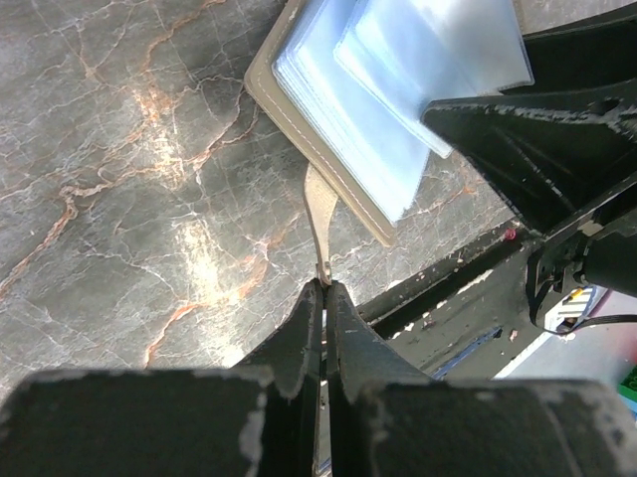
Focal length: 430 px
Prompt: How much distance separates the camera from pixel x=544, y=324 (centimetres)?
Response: 40.7cm.

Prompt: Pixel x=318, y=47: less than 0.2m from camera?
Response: Yep.

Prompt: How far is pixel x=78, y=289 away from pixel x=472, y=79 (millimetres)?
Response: 192mm.

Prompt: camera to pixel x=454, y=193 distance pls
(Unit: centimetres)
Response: 28.3cm.

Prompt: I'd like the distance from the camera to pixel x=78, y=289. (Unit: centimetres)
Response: 16.4cm.

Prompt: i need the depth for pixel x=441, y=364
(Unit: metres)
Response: 0.328m.

